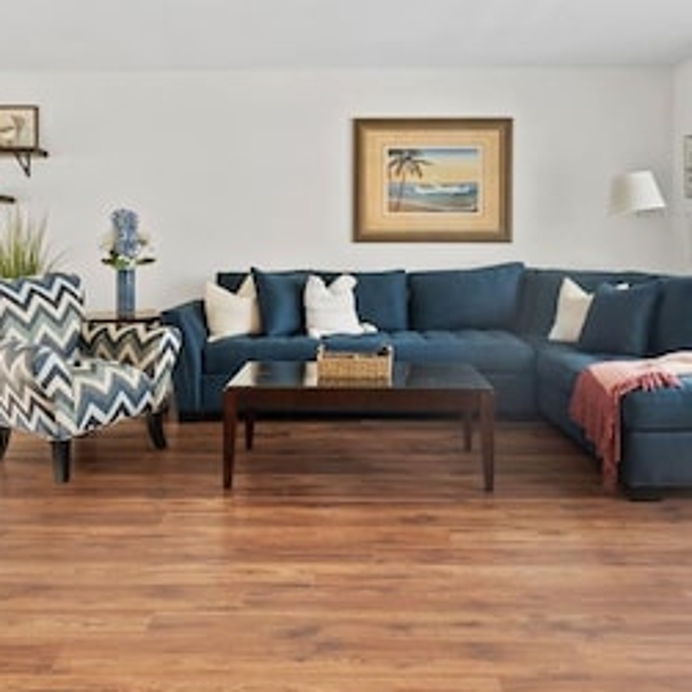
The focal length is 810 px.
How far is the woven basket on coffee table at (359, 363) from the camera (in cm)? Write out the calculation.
Endpoints: (315, 365), (394, 365)
Physical size ≈ 35.8 cm
Apparent size = 394 − 315 = 79 px
Depth = focal length × physical size ÷ apparent size = 810 × 35.8 ÷ 79 = 367.1 cm
